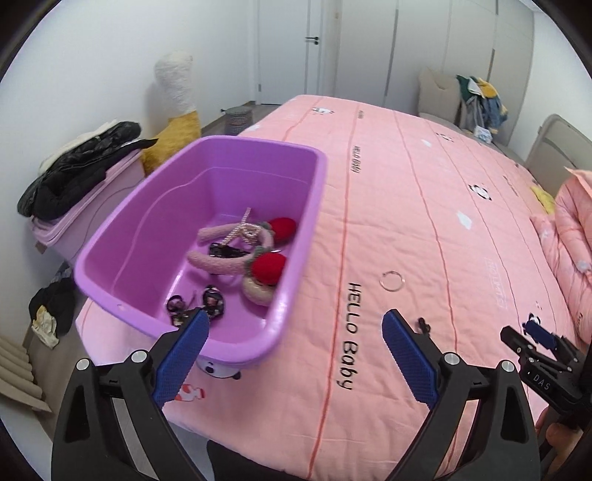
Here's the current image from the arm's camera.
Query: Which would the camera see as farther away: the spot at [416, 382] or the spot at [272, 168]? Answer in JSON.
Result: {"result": "spot at [272, 168]"}
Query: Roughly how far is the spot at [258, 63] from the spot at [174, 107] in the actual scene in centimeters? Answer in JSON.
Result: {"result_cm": 179.6}
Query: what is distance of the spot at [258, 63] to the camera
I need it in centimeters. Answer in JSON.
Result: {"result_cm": 222.7}
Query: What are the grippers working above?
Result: They are above a bed covered in pink, printed bedding.
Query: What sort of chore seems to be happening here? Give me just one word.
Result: Tidying
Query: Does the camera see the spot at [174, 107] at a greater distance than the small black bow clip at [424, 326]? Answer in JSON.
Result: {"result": true}
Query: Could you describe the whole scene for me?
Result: A purple plastic tub holding fuzzy pink loops with red balls and some small dark items sits on pink bedding, with a thin ring and a small dark item lying nearby. Black gripper jaws with blue pads reach in from the bottom, and a hand holds another gripper at the right. Behind them are pale walls, a white door, tall cabinets and some piled clothes.
